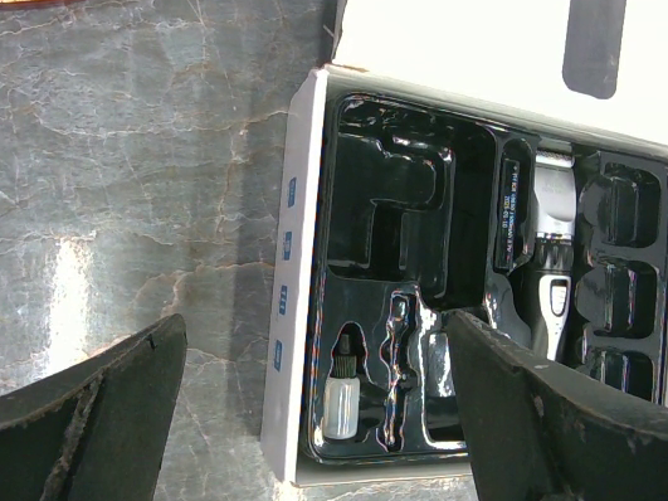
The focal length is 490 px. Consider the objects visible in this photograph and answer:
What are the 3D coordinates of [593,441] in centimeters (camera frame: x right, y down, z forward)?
(3.7, 2.8, 7.1)

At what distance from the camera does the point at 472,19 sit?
27.0 centimetres

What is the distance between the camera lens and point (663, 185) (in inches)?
13.20

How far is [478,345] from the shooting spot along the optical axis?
0.395 feet

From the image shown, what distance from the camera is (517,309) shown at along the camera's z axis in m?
0.303

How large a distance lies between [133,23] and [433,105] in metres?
0.171

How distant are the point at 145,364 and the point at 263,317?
18.1cm

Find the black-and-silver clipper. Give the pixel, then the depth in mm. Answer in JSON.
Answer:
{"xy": [541, 251], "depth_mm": 307}

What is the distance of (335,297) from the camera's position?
0.251m

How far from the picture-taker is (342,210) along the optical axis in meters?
0.299

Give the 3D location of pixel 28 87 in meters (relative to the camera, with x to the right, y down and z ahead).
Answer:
(-0.159, -0.085, 0.252)

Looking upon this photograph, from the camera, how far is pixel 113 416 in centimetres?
9.5

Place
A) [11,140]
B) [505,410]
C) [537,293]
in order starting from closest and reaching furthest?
[505,410]
[11,140]
[537,293]

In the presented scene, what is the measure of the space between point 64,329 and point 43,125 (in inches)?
4.24

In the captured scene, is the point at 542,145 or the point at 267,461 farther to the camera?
the point at 542,145

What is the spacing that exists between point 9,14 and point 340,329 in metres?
0.234

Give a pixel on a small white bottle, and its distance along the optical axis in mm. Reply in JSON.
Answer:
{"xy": [342, 402], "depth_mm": 253}

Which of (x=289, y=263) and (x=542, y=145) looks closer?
(x=289, y=263)

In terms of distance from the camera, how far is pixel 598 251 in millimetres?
321
